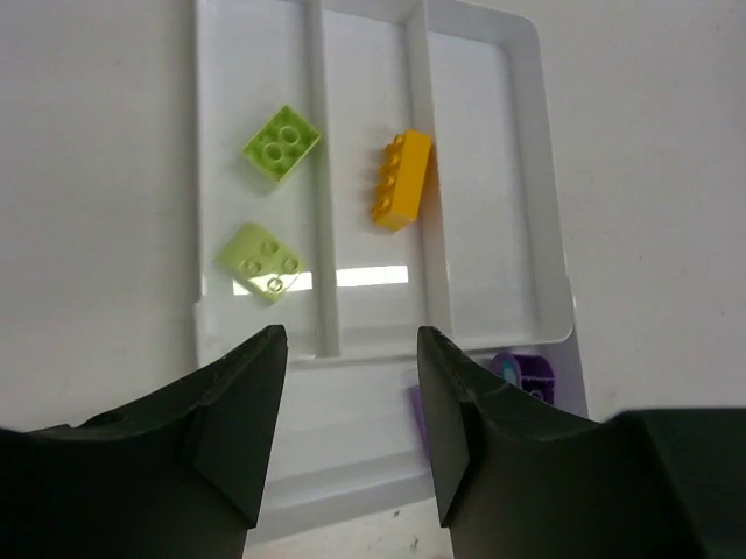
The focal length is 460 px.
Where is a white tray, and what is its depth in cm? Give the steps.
Location: (371, 69)
Edges: (201, 269), (564, 269)
Size in pixels = 564 - 201 = 363 px
Actual size ≈ 26.3 cm
Distance = focal length · actual size / size in pixels = 460 · 26.3 / 363 = 33.3 cm
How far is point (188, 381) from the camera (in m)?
0.096
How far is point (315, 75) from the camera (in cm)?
32.7
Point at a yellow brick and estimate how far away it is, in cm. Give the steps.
Location: (394, 210)
Edges: (391, 228), (411, 130)
Size in pixels = √((411 - 391)² + (228 - 130)²) = 100 px
Actual size ≈ 6.9 cm
Distance = focal length · actual size / size in pixels = 460 · 6.9 / 100 = 31.7 cm
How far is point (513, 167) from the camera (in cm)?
38.6
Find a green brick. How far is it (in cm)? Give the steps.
Location: (286, 139)
Edges: (264, 127), (299, 160)
Size in pixels = √((299 - 264)² + (160 - 127)²) = 48 px
Actual size ≈ 3.1 cm
Distance = focal length · actual size / size in pixels = 460 · 3.1 / 48 = 29.7 cm
